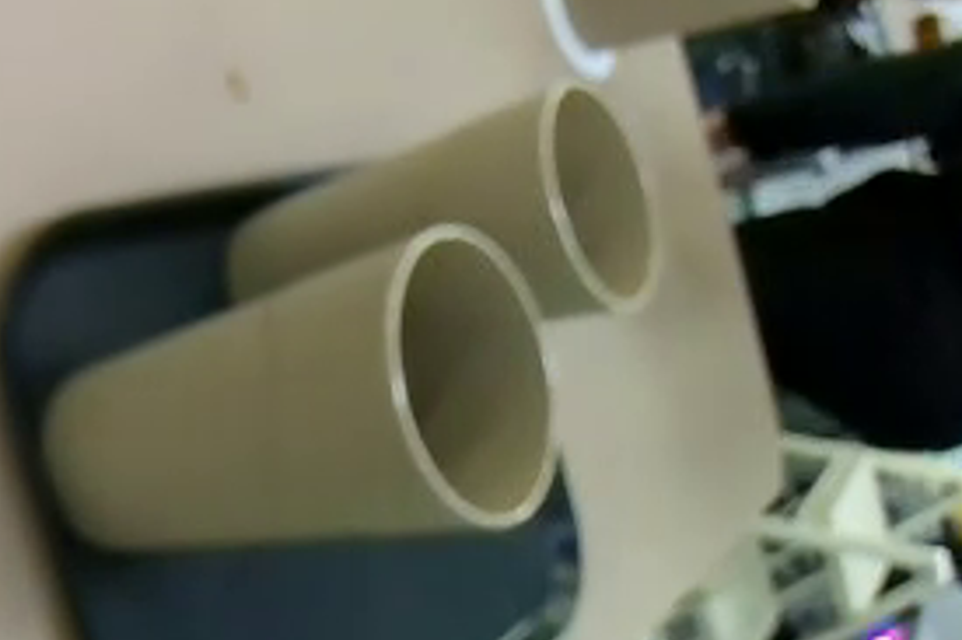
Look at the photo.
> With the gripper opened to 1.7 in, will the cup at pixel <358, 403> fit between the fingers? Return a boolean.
False
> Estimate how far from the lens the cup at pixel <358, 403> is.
Around 13.1 in.
